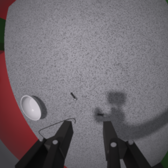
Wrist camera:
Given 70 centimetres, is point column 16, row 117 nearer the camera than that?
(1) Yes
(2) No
2
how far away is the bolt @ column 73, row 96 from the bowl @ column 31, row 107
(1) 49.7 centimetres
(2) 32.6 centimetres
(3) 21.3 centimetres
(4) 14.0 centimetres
3
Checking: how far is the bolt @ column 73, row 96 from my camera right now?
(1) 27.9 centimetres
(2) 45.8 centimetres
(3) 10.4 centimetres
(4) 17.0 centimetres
1
